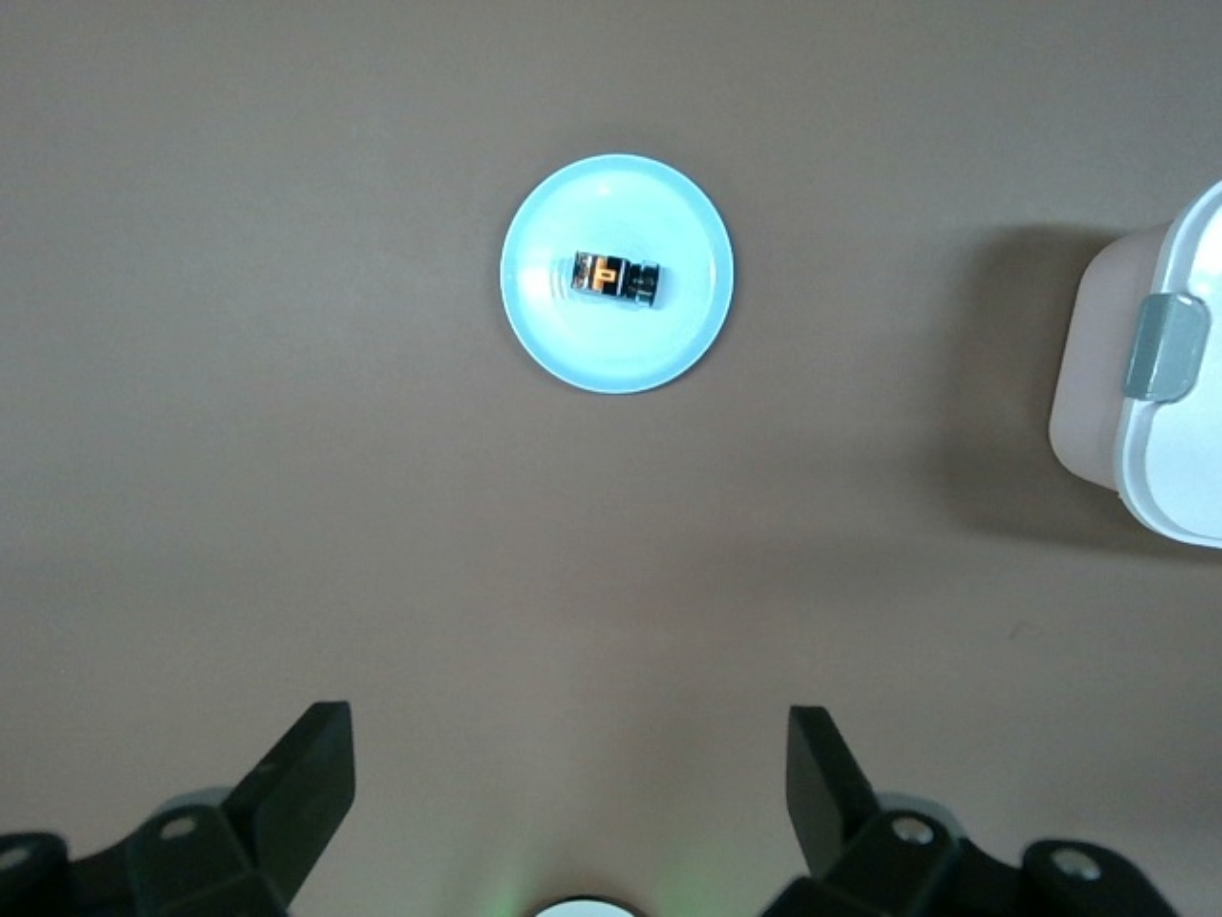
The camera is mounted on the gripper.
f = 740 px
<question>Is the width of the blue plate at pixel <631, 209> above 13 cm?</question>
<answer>Yes</answer>
